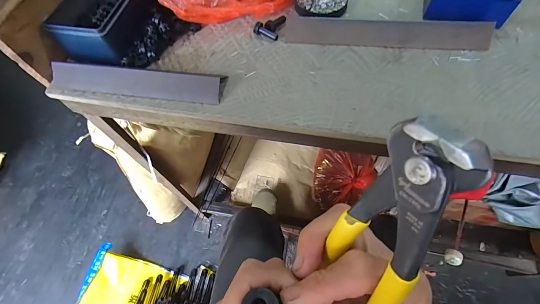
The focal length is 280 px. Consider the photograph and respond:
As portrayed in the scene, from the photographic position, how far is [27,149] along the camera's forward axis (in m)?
1.37

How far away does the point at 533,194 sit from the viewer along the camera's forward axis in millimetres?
803

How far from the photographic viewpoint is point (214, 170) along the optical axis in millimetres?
1108

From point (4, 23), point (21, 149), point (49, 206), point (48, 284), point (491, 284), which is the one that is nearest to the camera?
point (4, 23)

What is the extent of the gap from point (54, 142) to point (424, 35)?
1.63 m

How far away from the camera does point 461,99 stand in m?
0.36

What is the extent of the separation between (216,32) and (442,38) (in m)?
0.34

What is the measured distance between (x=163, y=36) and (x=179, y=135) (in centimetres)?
29.0

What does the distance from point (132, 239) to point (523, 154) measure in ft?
3.96

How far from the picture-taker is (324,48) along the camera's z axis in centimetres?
41.6

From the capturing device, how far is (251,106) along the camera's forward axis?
1.217 ft

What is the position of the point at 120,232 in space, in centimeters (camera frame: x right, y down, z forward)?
(-60.8, 32.8, 114.4)

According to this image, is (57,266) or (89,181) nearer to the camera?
(57,266)

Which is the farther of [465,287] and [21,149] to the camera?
[21,149]

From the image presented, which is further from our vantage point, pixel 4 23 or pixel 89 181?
pixel 89 181

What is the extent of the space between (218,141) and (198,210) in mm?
305

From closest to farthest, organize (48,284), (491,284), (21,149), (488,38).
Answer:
(488,38) → (491,284) → (48,284) → (21,149)

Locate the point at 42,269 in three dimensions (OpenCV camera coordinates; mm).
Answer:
(-893, 463, 1100)

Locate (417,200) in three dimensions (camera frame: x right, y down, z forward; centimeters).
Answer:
(5.2, 1.7, 9.9)

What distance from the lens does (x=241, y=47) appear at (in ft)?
1.40

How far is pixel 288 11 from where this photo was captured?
0.46 m

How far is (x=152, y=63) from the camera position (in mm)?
420

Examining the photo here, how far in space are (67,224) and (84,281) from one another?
0.972 ft
